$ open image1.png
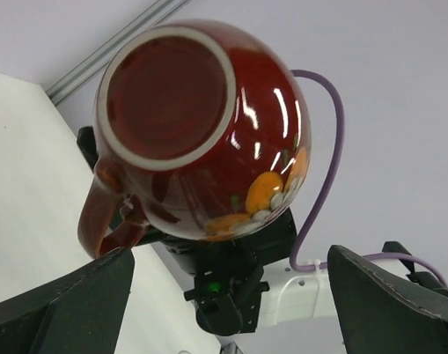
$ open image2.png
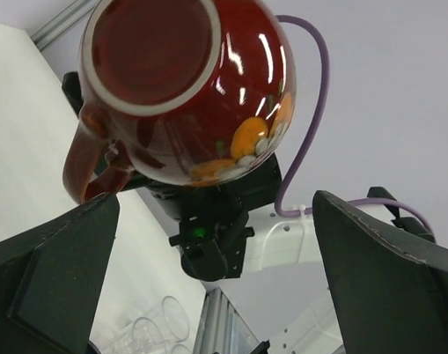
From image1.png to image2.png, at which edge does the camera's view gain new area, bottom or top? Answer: Bottom.
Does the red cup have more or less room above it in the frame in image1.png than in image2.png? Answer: More.
